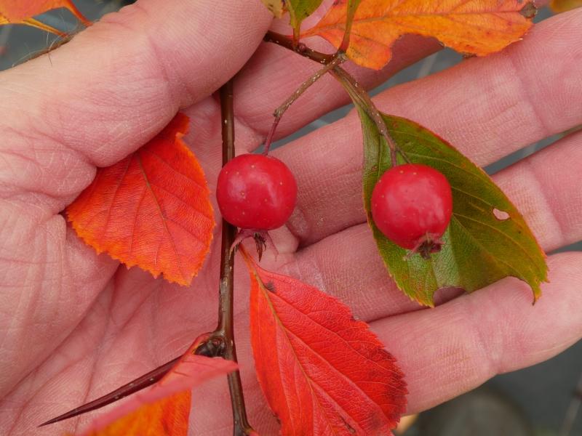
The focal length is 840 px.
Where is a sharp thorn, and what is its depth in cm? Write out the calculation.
Position in the image: (117, 392)
Edge pixels: (38, 426), (180, 357)
Apparent size = √((180 - 38)² + (426 - 357)²) = 158 px
Physical size ≈ 3.3 cm
Depth = focal length × physical size / apparent size = 840 × 3.3 / 158 = 17.5 cm
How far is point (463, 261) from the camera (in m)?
0.214
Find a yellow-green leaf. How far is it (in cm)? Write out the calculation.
Position in the image: (470, 227)
Edge pixels: (359, 110), (534, 299)
Apparent size = √((534 - 359)² + (299 - 110)²) = 258 px
Physical size ≈ 6.3 cm
Depth = focal length × physical size / apparent size = 840 × 6.3 / 258 = 20.5 cm
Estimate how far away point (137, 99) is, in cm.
21.9
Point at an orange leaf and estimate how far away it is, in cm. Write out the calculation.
Position in the image: (150, 208)
Edge pixels: (131, 266), (180, 115)
Apparent size = √((180 - 131)² + (266 - 115)²) = 159 px
Physical size ≈ 4.0 cm
Depth = focal length × physical size / apparent size = 840 × 4.0 / 159 = 21.1 cm
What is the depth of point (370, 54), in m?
0.212
